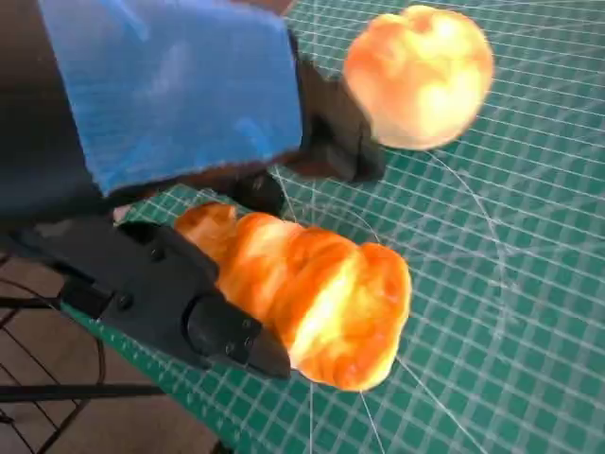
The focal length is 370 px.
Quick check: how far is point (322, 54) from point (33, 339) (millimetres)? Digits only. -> 1120
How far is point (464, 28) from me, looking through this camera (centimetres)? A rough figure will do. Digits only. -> 17
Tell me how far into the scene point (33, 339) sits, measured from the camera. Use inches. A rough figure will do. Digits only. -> 39
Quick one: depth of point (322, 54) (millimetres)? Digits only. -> 254
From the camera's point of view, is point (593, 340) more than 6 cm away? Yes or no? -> Yes
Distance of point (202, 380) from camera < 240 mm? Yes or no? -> Yes
